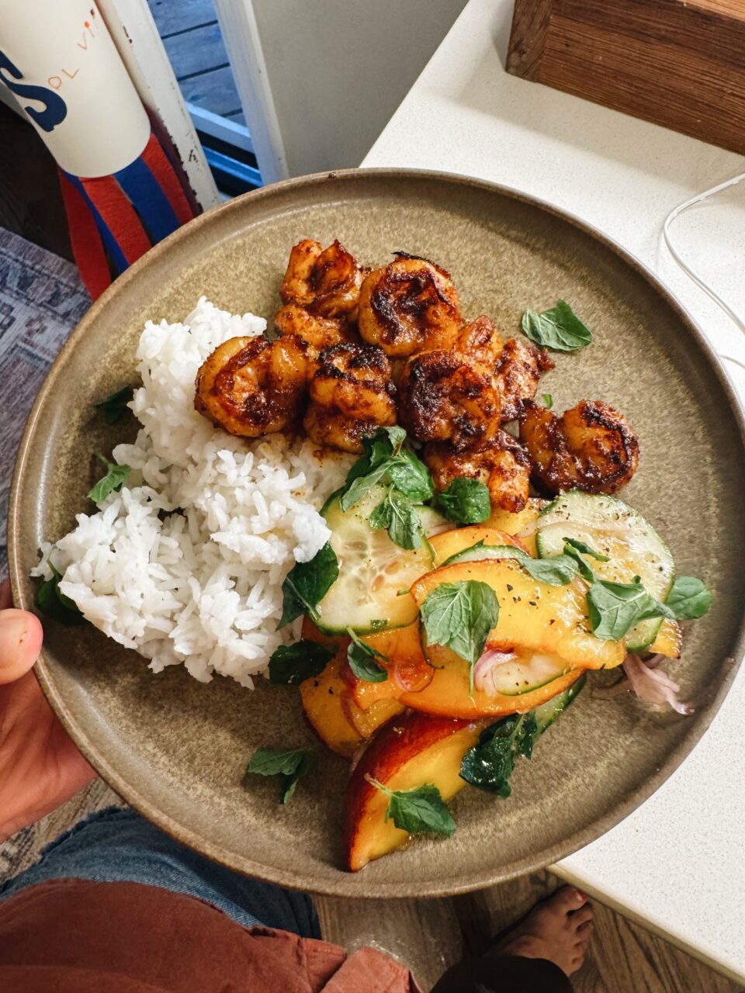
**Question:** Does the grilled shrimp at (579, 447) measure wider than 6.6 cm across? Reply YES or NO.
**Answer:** NO

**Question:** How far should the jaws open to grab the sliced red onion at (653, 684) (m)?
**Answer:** about 0.012 m

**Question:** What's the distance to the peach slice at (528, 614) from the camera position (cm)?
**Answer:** about 31.5 cm

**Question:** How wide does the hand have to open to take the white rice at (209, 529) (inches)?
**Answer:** about 3.5 in

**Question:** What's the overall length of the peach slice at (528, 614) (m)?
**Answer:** about 0.070 m

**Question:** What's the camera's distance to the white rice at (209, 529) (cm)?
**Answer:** about 35.2 cm

